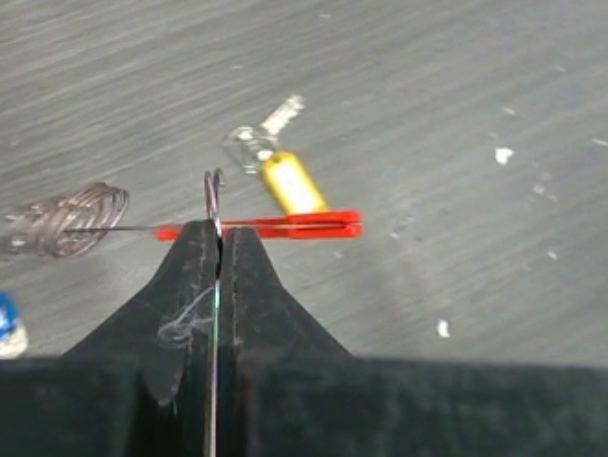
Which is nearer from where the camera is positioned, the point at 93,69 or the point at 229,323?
the point at 229,323

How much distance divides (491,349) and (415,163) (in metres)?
0.11

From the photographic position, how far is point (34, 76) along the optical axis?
36.8 centimetres

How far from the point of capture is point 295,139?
401 millimetres

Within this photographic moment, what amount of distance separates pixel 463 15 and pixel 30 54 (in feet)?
0.83

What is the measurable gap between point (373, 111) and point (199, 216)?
0.12 m

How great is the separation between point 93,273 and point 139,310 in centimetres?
28.6

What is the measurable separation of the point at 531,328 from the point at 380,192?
114mm

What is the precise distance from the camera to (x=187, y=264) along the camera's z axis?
0.12 meters

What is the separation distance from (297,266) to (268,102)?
92 millimetres

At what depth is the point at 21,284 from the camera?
0.36m

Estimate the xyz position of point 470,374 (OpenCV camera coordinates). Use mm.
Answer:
(8, 7, 37)

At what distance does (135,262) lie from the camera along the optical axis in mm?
374

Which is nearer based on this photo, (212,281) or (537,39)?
(212,281)

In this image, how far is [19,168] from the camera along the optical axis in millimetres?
363

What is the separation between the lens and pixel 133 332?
0.09 m

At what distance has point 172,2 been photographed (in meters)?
0.39

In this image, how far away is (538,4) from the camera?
1.465ft

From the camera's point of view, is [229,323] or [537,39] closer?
[229,323]

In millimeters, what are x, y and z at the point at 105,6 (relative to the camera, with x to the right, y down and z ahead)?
(-109, -123, 381)

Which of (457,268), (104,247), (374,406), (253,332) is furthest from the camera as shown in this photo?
(457,268)

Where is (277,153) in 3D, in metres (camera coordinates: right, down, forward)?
(-0.015, -0.041, 0.395)

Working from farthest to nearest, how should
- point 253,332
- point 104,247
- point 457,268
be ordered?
point 457,268 → point 104,247 → point 253,332
